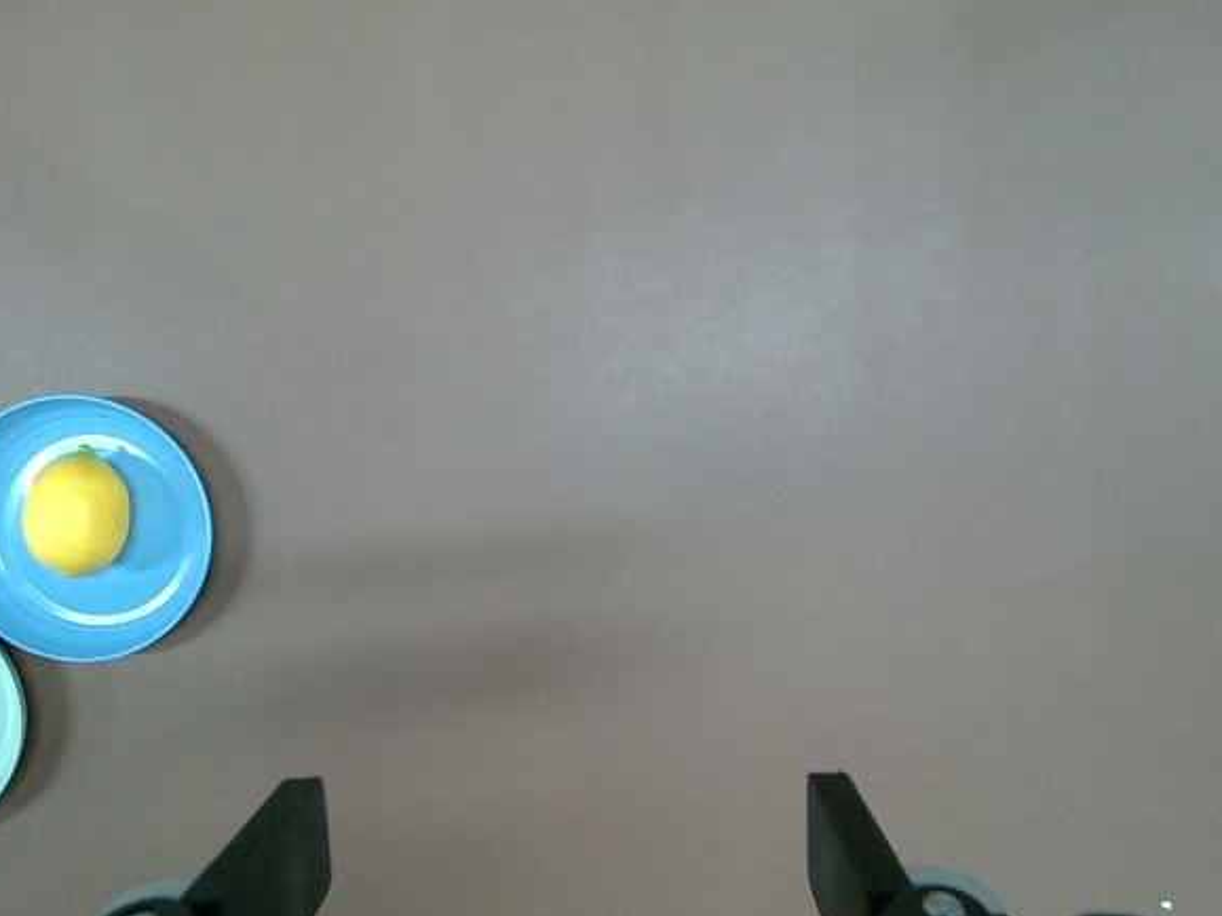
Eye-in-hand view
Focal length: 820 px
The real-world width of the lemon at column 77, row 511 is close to 7.8cm.
